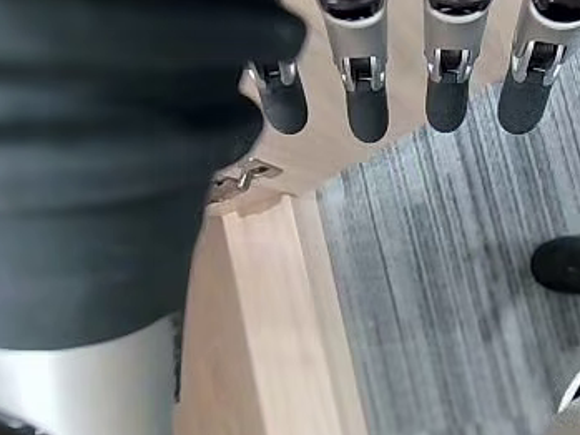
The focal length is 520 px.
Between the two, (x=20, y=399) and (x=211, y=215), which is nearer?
(x=20, y=399)

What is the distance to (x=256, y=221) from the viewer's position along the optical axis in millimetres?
714

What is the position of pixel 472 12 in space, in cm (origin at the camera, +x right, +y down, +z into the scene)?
(4.7, -5.3, 13.4)

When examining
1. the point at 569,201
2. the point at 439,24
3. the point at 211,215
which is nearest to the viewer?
the point at 439,24

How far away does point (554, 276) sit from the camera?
55.8 cm

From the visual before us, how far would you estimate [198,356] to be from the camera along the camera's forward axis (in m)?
0.751

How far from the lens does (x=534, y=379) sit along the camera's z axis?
0.578 metres

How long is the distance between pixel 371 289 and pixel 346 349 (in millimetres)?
87

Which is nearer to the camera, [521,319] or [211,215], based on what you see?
[521,319]

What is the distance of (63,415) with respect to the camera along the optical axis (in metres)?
0.059

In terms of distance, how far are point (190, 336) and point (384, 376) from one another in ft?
0.921

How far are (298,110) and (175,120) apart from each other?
9.5 centimetres

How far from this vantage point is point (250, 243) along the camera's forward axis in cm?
72.0

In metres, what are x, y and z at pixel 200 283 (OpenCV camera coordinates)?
(-0.124, 0.093, 0.757)

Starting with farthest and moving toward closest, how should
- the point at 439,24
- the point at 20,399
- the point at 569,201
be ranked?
the point at 569,201 > the point at 439,24 > the point at 20,399

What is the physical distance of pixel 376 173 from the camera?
708 millimetres

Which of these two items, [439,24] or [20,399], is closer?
[20,399]

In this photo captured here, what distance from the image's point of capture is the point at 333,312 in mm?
697

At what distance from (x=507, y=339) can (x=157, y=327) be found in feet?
2.018

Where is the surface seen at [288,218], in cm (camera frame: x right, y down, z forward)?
(0.0, 0.1, 68.9)

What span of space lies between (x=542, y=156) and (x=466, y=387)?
29.2cm

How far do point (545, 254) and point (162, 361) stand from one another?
0.589m

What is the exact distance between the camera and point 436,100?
18.4 centimetres
